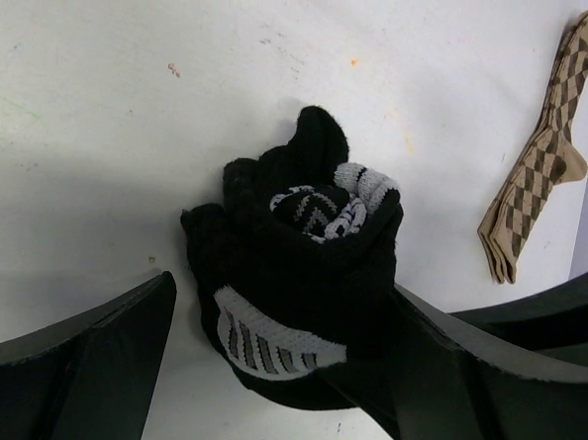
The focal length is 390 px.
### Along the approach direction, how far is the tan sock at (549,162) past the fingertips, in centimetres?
Approximately 24 centimetres.

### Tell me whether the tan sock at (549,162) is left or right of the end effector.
Right.

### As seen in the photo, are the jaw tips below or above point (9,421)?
Above.

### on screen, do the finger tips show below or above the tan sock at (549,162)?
Below.

